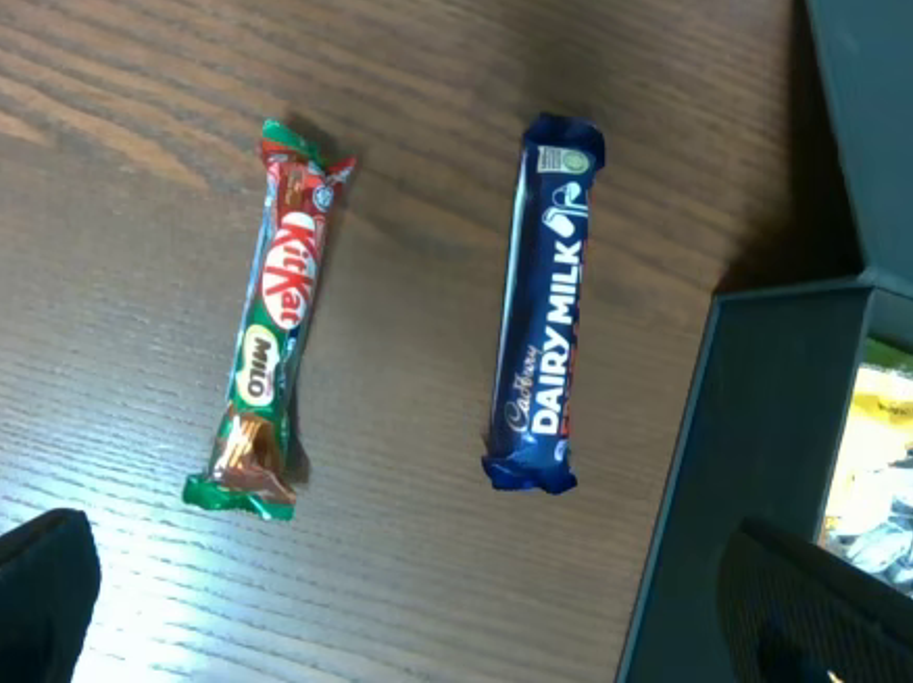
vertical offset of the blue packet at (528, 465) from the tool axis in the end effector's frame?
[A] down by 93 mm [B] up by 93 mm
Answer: A
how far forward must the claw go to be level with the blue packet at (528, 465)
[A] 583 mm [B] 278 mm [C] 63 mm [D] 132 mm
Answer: D
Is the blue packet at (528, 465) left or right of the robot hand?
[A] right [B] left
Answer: A
